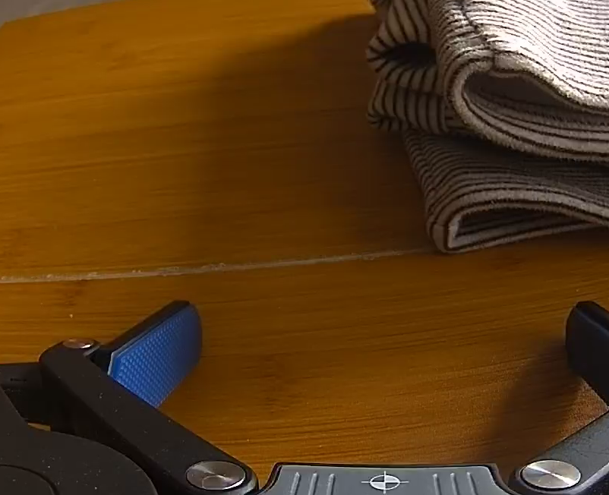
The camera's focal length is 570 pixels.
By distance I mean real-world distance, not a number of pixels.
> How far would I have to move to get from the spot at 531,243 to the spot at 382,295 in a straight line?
approximately 5.4 centimeters
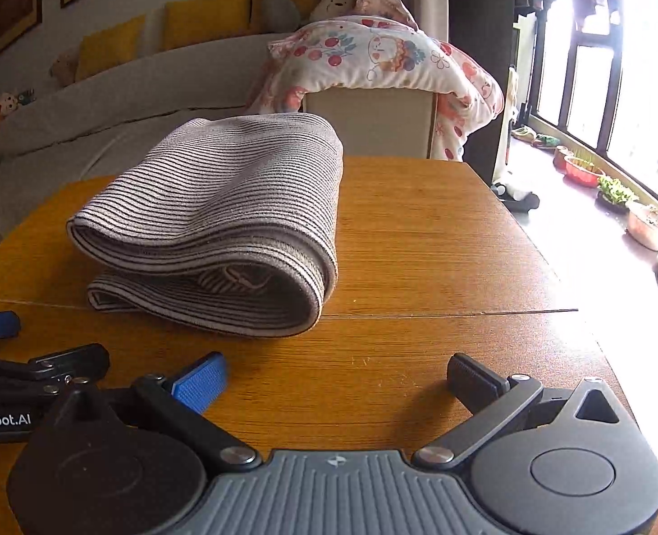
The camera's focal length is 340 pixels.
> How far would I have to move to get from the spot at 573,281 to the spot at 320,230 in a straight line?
approximately 130.5 centimeters
